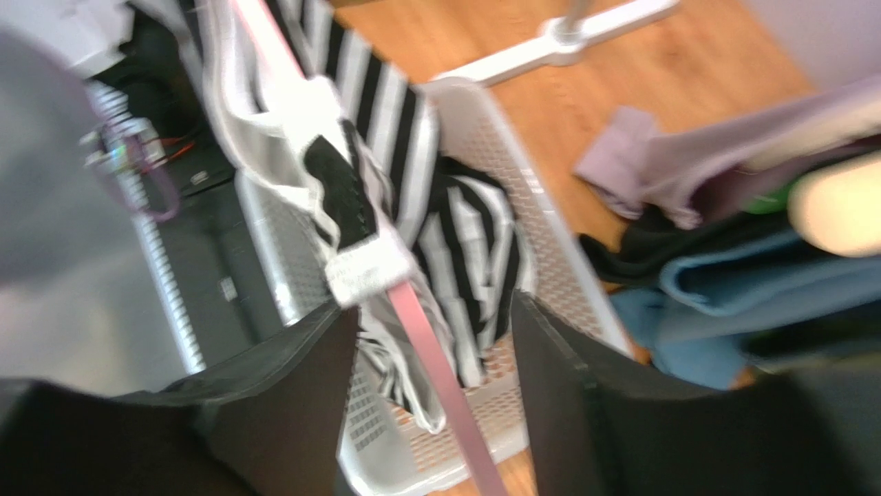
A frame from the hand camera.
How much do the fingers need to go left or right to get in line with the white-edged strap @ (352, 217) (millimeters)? Left by 25mm
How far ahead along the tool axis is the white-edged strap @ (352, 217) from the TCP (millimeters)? 11mm
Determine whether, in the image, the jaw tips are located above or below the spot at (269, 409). Above
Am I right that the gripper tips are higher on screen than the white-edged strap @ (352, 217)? No
